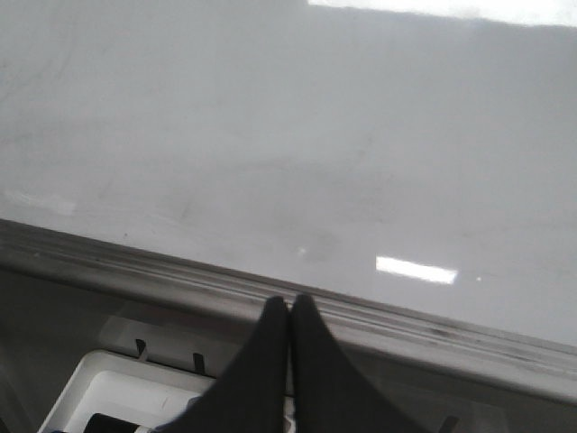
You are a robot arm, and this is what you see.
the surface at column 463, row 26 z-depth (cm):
17.4
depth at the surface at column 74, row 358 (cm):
32.4
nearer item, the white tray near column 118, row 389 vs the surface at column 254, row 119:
surface at column 254, row 119
